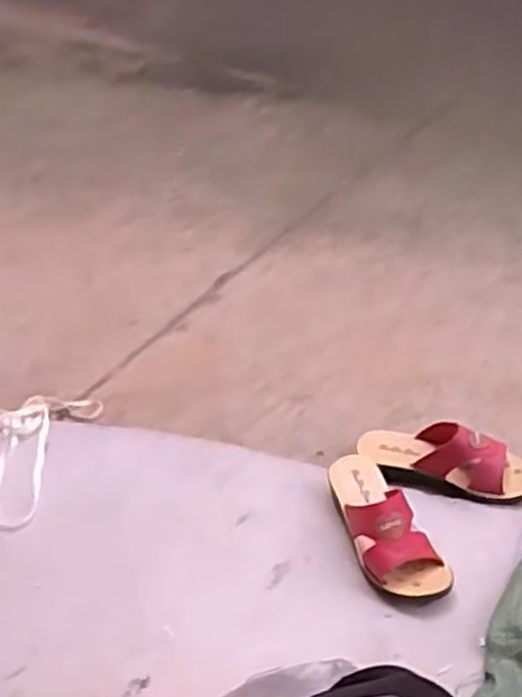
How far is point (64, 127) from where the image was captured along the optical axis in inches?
79.69

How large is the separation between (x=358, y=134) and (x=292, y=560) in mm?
1123

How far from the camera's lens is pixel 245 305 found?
1417 mm

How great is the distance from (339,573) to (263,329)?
497mm

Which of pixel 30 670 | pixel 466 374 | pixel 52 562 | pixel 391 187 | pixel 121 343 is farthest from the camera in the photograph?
pixel 391 187

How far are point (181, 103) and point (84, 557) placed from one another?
4.445 feet

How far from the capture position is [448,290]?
1.40 m

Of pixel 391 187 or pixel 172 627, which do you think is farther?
pixel 391 187

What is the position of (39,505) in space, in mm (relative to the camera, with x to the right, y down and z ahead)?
(-277, 202, 1088)

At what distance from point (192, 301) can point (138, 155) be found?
22.69 inches

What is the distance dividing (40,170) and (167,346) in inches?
26.79

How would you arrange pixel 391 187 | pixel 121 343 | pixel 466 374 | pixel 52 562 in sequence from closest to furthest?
pixel 52 562 → pixel 466 374 → pixel 121 343 → pixel 391 187

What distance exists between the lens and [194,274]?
1525 mm

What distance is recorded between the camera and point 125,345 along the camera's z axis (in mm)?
1379

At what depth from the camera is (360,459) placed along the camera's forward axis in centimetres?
103.1

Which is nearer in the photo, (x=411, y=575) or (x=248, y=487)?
(x=411, y=575)

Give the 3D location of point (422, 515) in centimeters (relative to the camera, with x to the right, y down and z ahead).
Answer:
(19.8, 20.4, 99.7)

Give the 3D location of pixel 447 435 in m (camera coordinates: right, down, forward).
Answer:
(0.233, 0.107, 1.026)

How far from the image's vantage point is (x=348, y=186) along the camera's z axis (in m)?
1.70

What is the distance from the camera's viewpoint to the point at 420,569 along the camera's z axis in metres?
0.91

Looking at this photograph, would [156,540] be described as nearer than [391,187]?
Yes

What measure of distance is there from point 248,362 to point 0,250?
0.50 m

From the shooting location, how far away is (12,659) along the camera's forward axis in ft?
2.95
